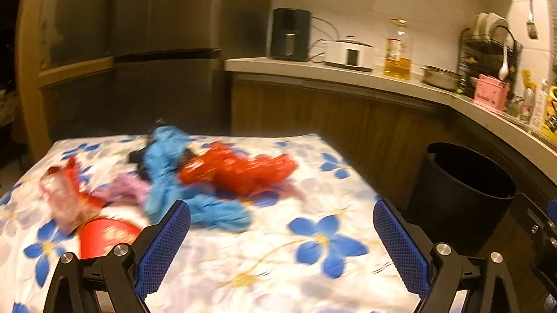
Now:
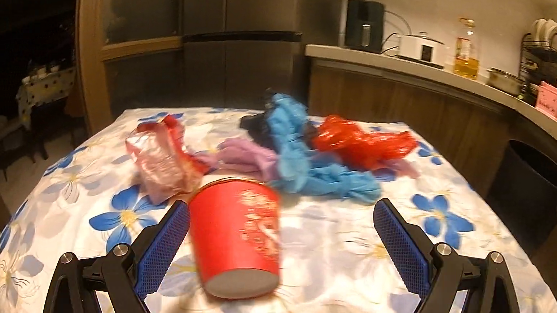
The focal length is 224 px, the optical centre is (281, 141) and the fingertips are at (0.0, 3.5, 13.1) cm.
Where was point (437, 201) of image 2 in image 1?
[324, 223]
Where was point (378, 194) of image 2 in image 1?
[248, 222]
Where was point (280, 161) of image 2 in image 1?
[149, 196]
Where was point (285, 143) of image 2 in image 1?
[156, 178]
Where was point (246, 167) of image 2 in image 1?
[132, 200]
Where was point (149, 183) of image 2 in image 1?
[59, 218]
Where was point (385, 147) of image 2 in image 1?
[258, 173]
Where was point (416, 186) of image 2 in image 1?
[302, 208]
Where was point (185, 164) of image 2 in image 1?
[82, 202]
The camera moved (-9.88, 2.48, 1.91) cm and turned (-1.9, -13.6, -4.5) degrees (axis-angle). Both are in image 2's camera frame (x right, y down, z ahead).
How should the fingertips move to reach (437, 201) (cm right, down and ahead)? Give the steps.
Same point in image 1: (324, 223)
Lens distortion: too large to triangulate
Depth ≈ 24.1 cm
Right of the camera ≈ 21.2 cm
Down from the camera ≈ 8.1 cm
Offset = (right, down, depth) − fingertips = (21.2, 8.1, 24.1) − (0.0, 3.5, 13.1) = (21.2, 4.6, 11.0) cm
Between the fingers? no
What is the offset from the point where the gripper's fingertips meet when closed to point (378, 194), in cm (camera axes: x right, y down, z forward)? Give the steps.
Same point in image 1: (248, 222)
Lens distortion: too large to triangulate
Depth ≈ 23.7 cm
Right of the camera ≈ 11.3 cm
Down from the camera ≈ 6.2 cm
Offset = (right, down, depth) − fingertips = (11.3, 6.2, 23.7) − (0.0, 3.5, 13.1) = (11.3, 2.7, 10.6) cm
Between the fingers? no
